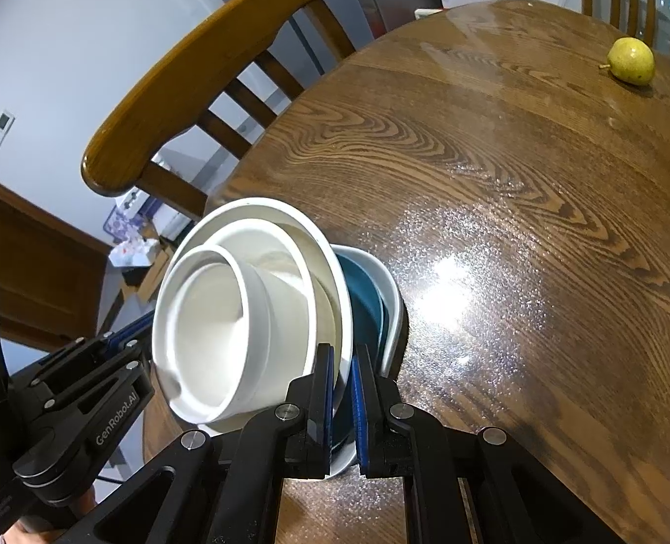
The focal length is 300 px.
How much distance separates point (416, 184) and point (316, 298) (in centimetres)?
14.1

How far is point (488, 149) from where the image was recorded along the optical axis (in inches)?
8.00

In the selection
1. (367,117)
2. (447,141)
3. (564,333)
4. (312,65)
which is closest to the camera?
(564,333)

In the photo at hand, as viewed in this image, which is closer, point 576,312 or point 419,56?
point 576,312

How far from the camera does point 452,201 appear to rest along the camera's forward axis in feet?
0.66

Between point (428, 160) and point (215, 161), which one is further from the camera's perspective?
point (215, 161)

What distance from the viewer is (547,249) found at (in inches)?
6.42

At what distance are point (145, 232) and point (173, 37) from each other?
1031 millimetres

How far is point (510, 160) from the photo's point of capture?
0.633 ft

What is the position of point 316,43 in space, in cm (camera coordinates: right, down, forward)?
(-8.0, -99.4, 105.0)

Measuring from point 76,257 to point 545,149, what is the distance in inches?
98.59

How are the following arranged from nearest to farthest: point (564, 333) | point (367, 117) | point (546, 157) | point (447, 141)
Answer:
point (564, 333) → point (546, 157) → point (447, 141) → point (367, 117)

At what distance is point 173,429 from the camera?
8.82 inches

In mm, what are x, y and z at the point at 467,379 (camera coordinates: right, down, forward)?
(78, 63, 159)

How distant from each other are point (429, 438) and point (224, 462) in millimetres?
54

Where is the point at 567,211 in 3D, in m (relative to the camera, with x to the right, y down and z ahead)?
(0.163, -0.043, 0.164)

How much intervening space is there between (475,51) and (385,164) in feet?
0.65

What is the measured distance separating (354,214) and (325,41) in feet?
1.23

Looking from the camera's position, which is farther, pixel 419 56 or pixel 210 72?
pixel 210 72

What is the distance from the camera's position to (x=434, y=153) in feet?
0.72

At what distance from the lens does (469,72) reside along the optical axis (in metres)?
0.24

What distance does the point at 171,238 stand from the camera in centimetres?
129.7

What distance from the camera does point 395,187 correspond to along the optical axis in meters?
0.22
